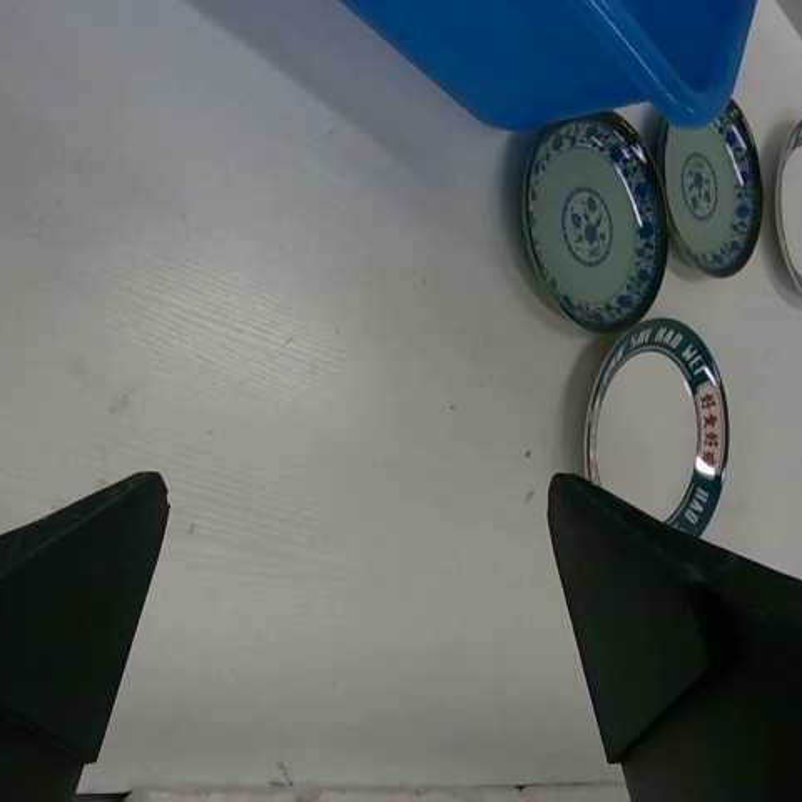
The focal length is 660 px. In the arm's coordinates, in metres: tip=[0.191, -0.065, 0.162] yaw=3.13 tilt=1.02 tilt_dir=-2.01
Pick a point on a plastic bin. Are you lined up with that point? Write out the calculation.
Plastic bin: at (528, 62)
Where the gripper would land if it went straight down: (170, 448)
Gap right in the picture ~ 0.151 m
Gap up in the picture ~ 0.182 m
Picture right, in the arm's axes = (cos(yaw), sin(yaw)) = (cos(3.13), sin(3.13)) = (-1.000, 0.012)
Picture up, in the arm's axes = (-sin(yaw), cos(yaw)) = (-0.012, -1.000)
Move = gap right * picture right + gap up * picture up = 0.151 * (-1.000, 0.012) + 0.182 * (-0.012, -1.000) = (-0.153, -0.180) m
Goal = tip + move = (0.191, -0.065) + (-0.153, -0.180) = (0.038, -0.245) m
Distance to move = sqrt((-0.153)**2 + (-0.180)**2) = 0.236 m
Lined up (within 0.02 m)? 0.236 >= 0.02, so no
